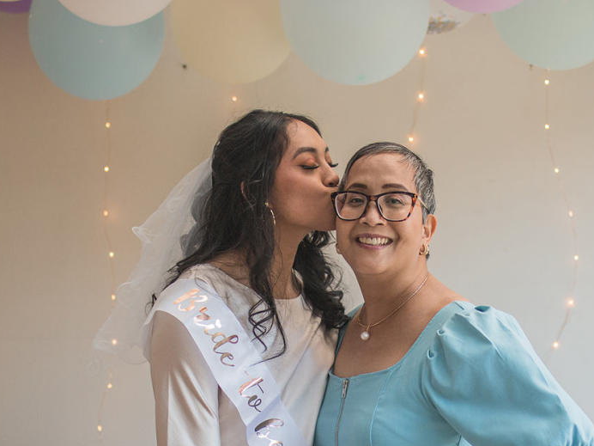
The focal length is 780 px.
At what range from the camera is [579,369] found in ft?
7.58

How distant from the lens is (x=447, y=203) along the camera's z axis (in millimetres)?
2373

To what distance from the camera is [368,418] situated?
1.38m

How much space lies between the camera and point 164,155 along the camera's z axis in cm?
241

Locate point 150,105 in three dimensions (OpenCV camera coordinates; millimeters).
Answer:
(-444, -357, 2428)

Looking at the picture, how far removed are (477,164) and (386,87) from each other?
1.20 ft

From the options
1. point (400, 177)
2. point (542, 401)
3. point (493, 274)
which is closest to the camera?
point (542, 401)

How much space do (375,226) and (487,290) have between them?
1.02 m

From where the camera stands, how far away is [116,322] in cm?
169

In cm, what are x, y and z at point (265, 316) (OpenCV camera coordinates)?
(-6, 19, 160)

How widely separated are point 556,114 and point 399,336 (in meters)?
1.23

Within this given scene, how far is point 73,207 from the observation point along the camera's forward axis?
2415mm

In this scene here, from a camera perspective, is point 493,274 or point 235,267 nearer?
point 235,267

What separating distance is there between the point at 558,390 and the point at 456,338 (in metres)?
0.19

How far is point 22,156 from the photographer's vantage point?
243 cm

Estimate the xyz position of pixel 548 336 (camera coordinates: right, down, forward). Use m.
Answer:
(0.76, 0.34, 2.33)

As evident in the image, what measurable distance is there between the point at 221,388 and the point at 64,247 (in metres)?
1.13

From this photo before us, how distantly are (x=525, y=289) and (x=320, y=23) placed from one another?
3.73 ft

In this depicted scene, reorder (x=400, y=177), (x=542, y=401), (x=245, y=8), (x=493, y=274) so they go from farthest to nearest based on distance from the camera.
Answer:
1. (x=493, y=274)
2. (x=245, y=8)
3. (x=400, y=177)
4. (x=542, y=401)

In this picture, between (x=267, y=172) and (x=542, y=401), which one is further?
(x=267, y=172)

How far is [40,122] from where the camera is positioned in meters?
2.44

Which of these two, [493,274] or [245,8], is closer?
[245,8]

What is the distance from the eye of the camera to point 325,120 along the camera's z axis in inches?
94.5
